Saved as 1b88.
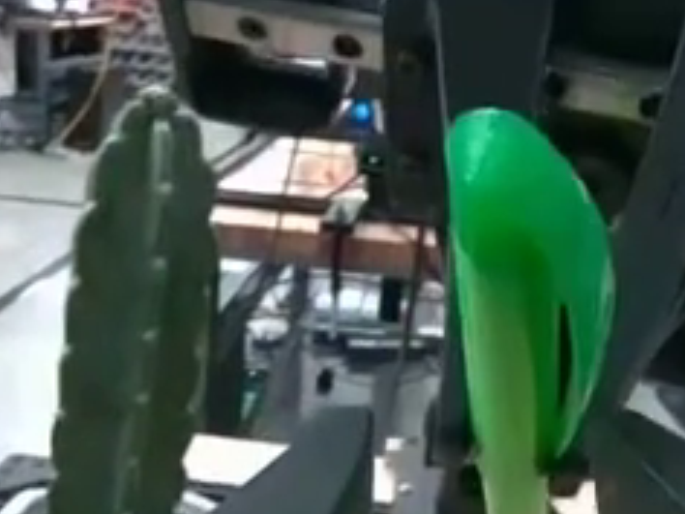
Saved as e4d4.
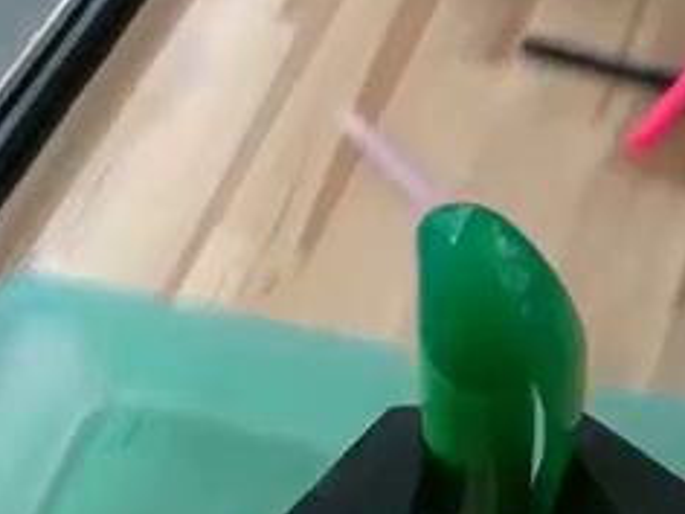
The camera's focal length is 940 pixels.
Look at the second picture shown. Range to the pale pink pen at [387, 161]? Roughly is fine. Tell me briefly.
It's roughly 381 mm from the lens.
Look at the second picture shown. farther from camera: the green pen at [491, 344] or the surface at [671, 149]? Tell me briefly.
The surface at [671, 149] is farther.
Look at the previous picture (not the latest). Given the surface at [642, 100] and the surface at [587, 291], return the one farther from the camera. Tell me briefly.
I'd go with the surface at [642, 100].
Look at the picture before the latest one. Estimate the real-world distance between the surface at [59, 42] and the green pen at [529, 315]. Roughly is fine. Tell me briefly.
Somewhere around 6292 mm.
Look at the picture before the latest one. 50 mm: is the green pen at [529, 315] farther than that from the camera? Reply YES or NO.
YES
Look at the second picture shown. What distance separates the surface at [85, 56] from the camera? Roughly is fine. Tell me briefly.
Somewhere near 444 mm.
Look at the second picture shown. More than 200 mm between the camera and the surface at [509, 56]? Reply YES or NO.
YES
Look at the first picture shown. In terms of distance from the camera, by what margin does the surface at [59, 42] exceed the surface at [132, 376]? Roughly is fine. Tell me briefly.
Around 5564 mm, I think.
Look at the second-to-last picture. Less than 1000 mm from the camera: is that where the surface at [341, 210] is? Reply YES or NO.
NO
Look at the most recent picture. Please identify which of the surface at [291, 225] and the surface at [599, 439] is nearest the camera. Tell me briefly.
The surface at [599, 439] is the nearer one.
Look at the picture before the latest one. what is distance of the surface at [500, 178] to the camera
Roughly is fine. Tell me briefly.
91 mm or so.
